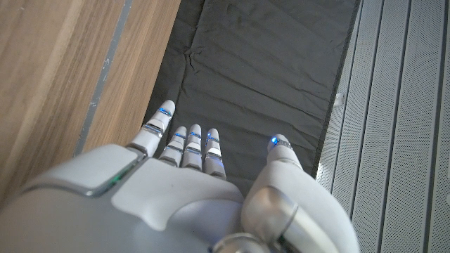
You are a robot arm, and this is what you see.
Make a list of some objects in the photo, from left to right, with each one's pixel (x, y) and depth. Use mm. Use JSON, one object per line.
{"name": "brown wooden panel", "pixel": [126, 95], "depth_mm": 326}
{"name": "black fabric sheet", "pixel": [252, 72], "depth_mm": 716}
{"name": "perforated grey metal panel", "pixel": [325, 171], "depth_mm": 1519}
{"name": "perforated grey metal panel", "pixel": [352, 131], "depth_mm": 1381}
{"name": "perforated grey metal panel", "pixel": [368, 209], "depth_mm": 1130}

